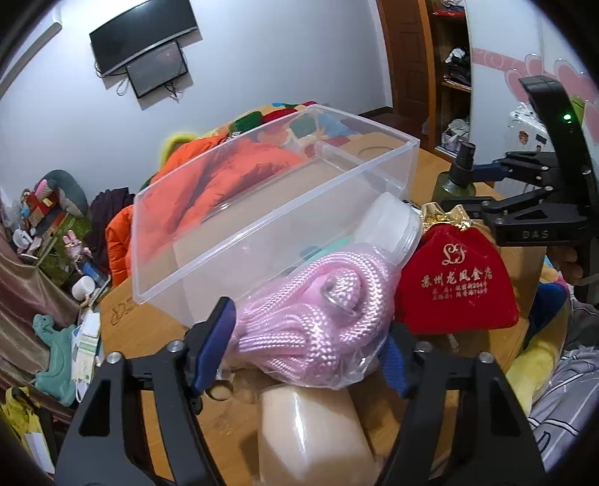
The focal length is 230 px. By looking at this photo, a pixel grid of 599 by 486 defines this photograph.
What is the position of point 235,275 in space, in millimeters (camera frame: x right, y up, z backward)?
(-43, -23, -148)

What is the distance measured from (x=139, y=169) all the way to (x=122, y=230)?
1.412 metres

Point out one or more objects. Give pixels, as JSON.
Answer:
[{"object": "clear bin", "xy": [224, 224]}, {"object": "bagged pink rope", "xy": [318, 318]}]

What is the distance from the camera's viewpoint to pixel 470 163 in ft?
0.487

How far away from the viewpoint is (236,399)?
13.5cm

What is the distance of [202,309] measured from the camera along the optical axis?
0.151 m

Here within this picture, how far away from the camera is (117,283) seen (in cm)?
36.4

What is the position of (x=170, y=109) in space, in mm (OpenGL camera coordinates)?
(-927, 945, -1252)

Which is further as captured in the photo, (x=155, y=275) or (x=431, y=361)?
(x=155, y=275)

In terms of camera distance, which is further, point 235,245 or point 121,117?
point 121,117

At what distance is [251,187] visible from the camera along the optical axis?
0.942 feet

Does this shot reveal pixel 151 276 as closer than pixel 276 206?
Yes

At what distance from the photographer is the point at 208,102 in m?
1.380

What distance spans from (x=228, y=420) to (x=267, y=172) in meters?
0.275

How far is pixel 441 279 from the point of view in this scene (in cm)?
11.0

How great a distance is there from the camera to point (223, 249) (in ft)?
0.427

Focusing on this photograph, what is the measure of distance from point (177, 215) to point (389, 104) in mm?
2696

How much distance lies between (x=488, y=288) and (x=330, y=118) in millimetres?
246
